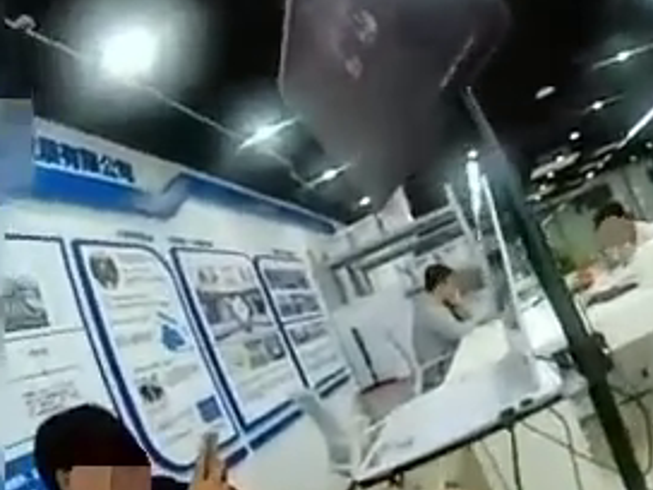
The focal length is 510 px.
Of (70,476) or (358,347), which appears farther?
(358,347)

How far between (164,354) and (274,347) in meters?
1.151

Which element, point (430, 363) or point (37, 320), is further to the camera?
point (430, 363)

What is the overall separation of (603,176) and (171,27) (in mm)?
3903

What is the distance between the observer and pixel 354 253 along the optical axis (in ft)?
16.009

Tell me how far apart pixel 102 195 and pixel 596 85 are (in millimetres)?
4171

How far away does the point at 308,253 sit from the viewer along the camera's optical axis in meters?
4.756

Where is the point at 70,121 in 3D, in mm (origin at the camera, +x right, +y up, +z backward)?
(-1298, 648, -2259)

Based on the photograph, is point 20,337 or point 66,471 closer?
point 66,471

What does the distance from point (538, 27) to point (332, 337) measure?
9.958ft

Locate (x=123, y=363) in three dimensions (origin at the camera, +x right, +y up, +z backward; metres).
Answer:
(-0.874, -0.459, -1.980)

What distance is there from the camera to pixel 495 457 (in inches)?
61.89

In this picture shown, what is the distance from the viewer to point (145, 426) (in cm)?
190.3

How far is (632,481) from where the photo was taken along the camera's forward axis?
0.602 m

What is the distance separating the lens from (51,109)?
6.990 ft

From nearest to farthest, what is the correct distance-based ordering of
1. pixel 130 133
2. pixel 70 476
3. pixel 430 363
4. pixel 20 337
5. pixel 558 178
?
pixel 70 476
pixel 20 337
pixel 130 133
pixel 430 363
pixel 558 178

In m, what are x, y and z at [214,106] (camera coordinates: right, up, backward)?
(-0.780, 0.941, -3.307)

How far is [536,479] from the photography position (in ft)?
5.091

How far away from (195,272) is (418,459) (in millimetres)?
2471

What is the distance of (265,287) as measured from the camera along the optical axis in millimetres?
3599

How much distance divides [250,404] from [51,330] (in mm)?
1331

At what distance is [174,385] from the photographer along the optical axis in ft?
7.255

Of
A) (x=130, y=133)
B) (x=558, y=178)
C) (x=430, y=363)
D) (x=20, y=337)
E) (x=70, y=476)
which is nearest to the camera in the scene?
(x=70, y=476)
